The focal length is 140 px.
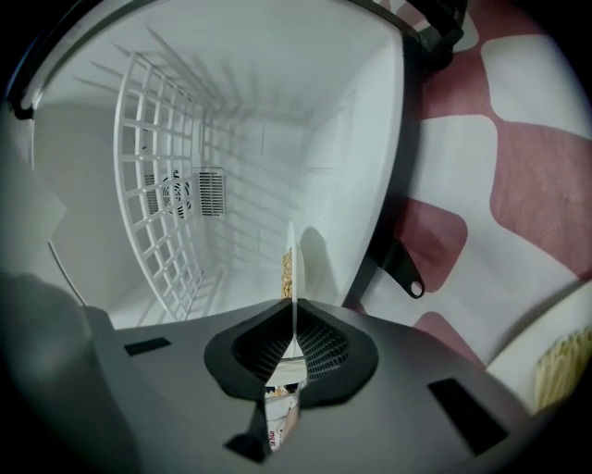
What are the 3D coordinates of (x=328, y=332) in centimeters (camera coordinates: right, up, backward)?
(1.7, -5.4, -6.6)

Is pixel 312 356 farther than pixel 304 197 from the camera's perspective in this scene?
No

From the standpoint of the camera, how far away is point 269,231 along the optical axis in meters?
0.303

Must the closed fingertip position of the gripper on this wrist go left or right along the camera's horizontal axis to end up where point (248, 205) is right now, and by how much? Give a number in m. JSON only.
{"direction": "left", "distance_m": 0.092}

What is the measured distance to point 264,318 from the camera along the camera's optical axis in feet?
0.239

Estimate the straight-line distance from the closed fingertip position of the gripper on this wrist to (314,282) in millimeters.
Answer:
75

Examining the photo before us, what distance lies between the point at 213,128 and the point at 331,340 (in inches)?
12.87

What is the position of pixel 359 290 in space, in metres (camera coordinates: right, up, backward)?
(0.060, -0.055, -0.125)

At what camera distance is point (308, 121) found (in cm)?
20.5

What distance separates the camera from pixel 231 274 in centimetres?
30.2

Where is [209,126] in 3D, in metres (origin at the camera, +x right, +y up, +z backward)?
(-0.158, 0.193, -0.191)

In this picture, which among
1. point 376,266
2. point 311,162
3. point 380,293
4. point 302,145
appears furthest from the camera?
point 302,145

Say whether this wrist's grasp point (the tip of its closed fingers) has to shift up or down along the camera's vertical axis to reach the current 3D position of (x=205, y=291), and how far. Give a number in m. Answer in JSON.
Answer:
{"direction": "down", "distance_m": 0.065}

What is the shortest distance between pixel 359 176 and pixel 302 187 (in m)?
0.156

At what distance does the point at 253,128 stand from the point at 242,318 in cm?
27.9

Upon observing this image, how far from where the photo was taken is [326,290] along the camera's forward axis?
5.76 inches

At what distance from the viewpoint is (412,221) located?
103mm

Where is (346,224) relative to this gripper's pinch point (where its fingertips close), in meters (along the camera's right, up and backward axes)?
(0.049, 0.061, -0.011)

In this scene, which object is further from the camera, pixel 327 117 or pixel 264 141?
pixel 264 141

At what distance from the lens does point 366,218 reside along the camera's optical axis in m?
0.096

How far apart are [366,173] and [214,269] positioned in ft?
1.156

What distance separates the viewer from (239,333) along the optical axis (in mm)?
55

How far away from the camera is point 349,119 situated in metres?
0.102

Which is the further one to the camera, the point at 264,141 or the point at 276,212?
the point at 276,212

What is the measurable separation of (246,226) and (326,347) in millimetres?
268

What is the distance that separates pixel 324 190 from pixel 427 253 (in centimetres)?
12.1

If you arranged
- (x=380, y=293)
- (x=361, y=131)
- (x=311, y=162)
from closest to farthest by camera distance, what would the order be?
(x=361, y=131)
(x=380, y=293)
(x=311, y=162)
